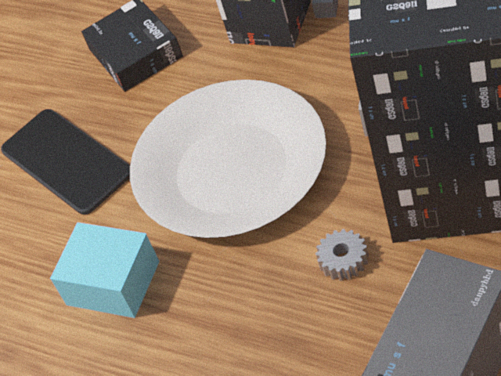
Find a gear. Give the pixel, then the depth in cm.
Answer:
(344, 262), 113.7 cm

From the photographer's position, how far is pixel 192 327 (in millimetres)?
1149

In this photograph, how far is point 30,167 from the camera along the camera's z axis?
129.9 cm

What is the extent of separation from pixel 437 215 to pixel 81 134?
389mm

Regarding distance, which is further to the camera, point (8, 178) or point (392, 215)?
point (8, 178)

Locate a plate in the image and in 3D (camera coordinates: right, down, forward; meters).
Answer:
(227, 158), at (-0.022, -0.028, 1.255)

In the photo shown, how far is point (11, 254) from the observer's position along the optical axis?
1245 mm

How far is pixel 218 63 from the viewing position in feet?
4.401

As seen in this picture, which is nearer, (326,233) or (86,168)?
(326,233)

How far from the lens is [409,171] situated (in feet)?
3.528

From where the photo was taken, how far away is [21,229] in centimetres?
126.2

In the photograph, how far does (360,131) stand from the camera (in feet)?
4.082

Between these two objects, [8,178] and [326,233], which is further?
[8,178]

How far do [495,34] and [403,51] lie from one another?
0.068 meters

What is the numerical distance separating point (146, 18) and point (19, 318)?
0.356 meters

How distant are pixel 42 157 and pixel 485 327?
518 mm

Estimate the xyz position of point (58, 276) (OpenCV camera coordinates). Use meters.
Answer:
(-0.171, 0.079, 1.159)

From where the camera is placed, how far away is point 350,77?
4.233 ft

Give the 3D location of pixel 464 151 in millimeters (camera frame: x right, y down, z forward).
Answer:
(173, -29, 1054)
